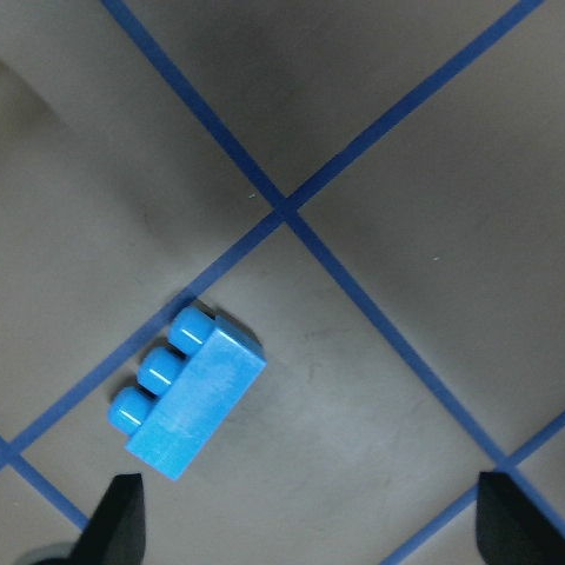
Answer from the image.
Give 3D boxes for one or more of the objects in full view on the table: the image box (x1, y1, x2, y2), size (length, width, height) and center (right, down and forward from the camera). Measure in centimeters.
blue toy block: [108, 307, 266, 480], [9.5, 5.7, 3.5], [-5.9, 6.2, 33.4] cm

